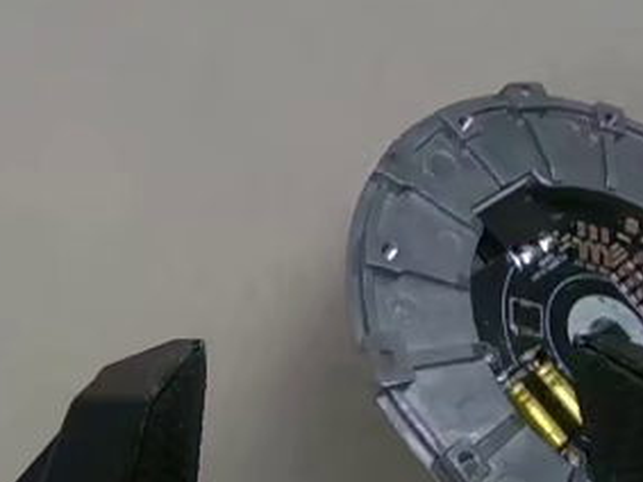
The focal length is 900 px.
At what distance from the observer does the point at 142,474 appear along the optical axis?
0.236 ft

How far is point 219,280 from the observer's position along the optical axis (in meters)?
0.206

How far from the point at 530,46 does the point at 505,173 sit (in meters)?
0.113

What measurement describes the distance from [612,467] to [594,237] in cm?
6.0

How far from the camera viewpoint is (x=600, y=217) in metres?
0.149

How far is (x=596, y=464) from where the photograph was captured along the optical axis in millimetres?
99

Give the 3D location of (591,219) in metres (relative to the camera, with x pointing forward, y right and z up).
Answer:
(0.148, 0.044, 0.003)

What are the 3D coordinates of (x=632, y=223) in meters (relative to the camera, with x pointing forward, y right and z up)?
(0.150, 0.051, 0.003)

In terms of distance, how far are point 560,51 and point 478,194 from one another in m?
0.119

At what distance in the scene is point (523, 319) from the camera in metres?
0.135

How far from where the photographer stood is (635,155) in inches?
6.06

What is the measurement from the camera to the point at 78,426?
7.5cm

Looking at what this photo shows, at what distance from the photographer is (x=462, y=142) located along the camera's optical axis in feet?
0.464

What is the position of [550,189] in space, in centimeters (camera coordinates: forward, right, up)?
(14.6, 3.7, 0.8)

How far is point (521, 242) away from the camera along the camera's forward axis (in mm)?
142

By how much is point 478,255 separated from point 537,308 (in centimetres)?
1.3
